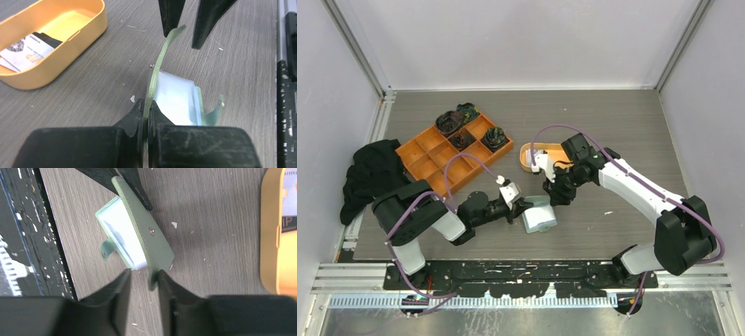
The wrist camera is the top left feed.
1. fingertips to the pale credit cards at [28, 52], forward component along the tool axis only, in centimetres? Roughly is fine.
10 centimetres from the fingertips.
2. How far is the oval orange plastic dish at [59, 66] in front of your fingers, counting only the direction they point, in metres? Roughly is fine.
0.07 metres ahead.
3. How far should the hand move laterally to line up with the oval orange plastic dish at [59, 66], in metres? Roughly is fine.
0.12 metres left or so.
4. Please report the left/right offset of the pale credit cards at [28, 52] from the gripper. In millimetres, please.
177 millimetres left to line up with the pale credit cards at [28, 52].
